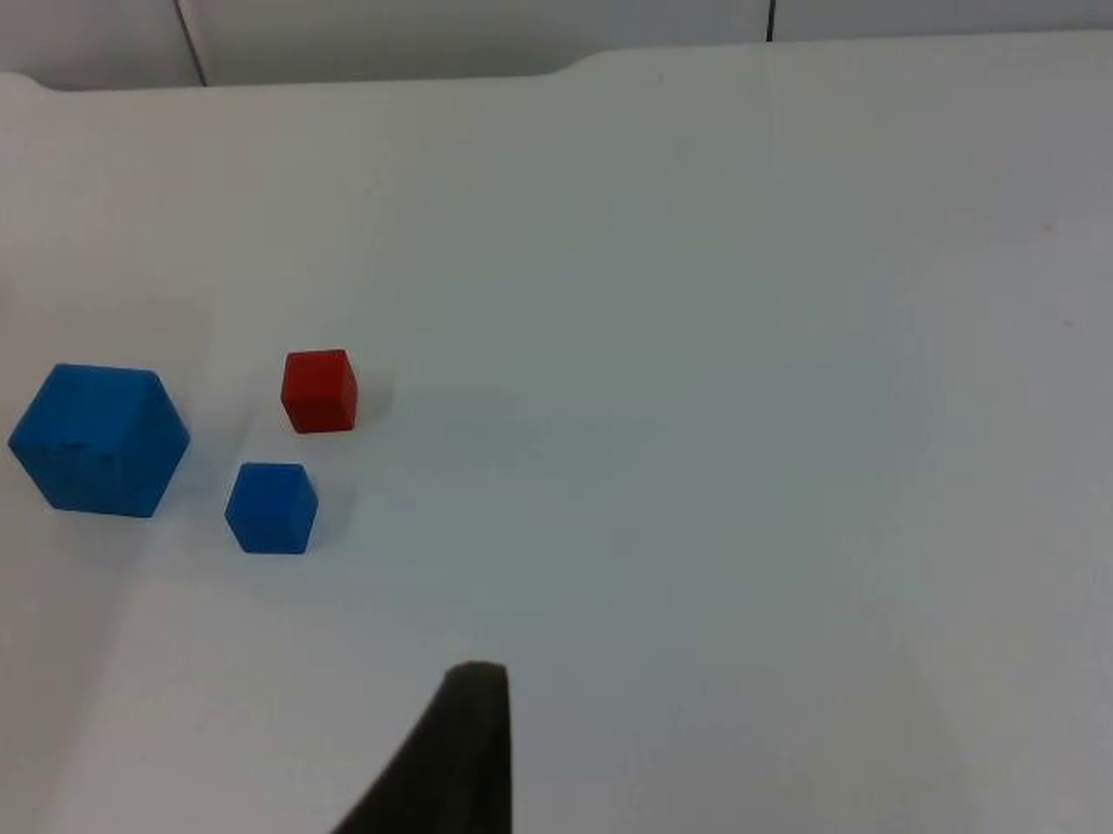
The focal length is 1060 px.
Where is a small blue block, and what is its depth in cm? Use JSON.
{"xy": [272, 504], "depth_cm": 46.2}
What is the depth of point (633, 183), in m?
0.637
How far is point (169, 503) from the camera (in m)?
0.501
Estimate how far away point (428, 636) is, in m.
0.446
